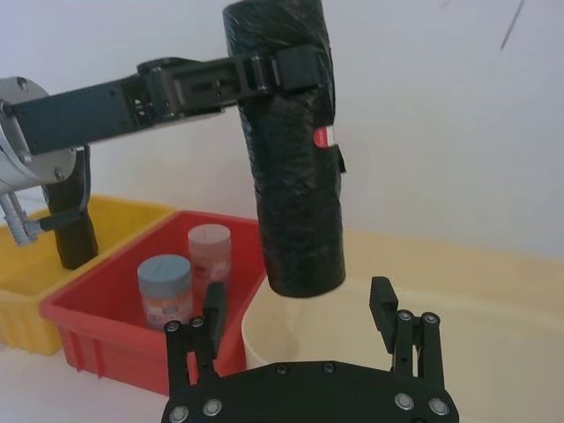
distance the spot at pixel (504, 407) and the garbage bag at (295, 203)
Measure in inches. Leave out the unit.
11.3

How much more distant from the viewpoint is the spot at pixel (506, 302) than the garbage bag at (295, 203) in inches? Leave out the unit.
9.4

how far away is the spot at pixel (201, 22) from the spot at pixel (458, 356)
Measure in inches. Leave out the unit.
20.2

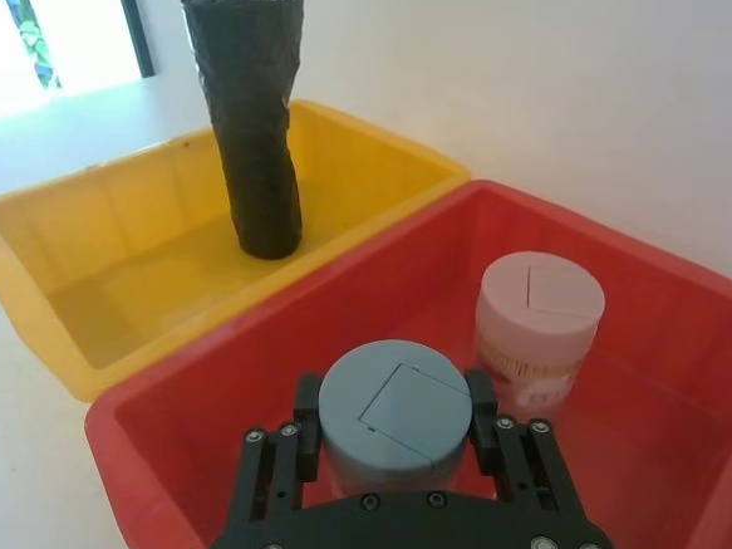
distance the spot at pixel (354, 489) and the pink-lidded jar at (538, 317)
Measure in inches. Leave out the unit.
3.6

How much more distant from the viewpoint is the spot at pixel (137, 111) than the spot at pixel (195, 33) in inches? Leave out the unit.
11.7

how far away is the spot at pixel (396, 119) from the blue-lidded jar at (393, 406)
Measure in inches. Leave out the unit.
12.3

